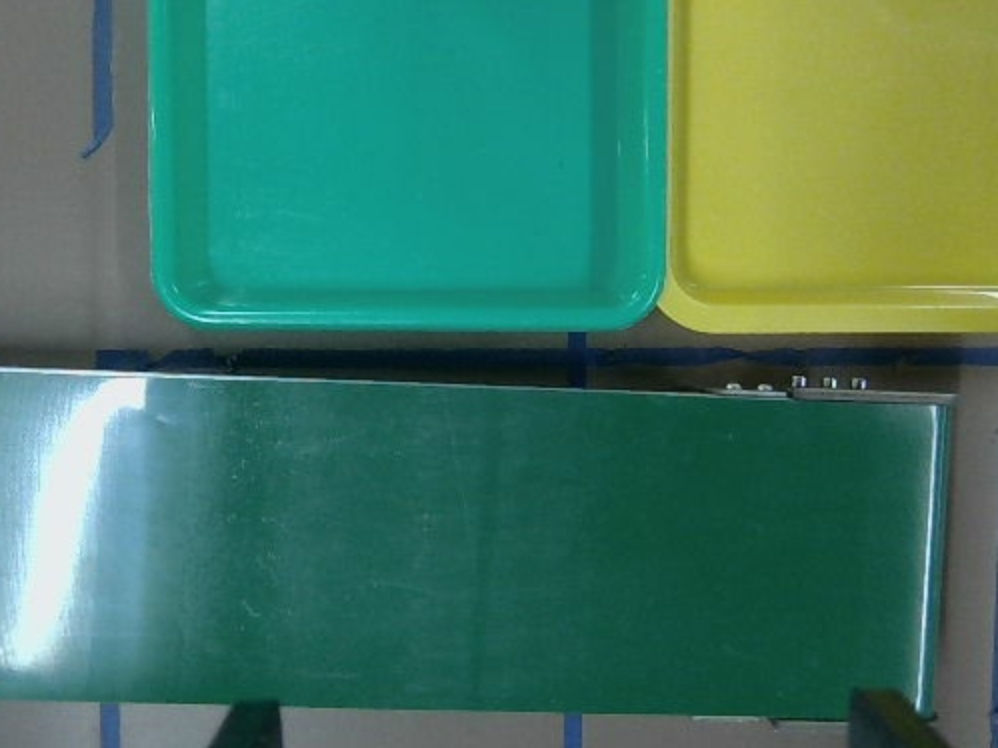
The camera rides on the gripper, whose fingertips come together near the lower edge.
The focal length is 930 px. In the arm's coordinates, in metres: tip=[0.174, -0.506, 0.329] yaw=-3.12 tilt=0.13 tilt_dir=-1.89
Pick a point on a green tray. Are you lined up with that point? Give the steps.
Green tray: pixel (413, 105)
Spot straight below the gripper: (494, 515)
Gap right in the picture ~ -0.036 m
Gap up in the picture ~ 0.203 m
Picture right, in the arm's axes = (cos(yaw), sin(yaw)) = (cos(-3.12), sin(-3.12)) = (-1.000, -0.022)
Picture up, in the arm's axes = (-sin(yaw), cos(yaw)) = (0.022, -1.000)
Move = gap right * picture right + gap up * picture up = -0.036 * (-1.000, -0.022) + 0.203 * (0.022, -1.000) = (0.040, -0.202) m
Goal = tip + move = (0.174, -0.506) + (0.040, -0.202) = (0.214, -0.708) m
Distance to move = sqrt(0.040**2 + (-0.202)**2) = 0.206 m
Lined up (within 0.02 m)? 0.206 >= 0.02, so no
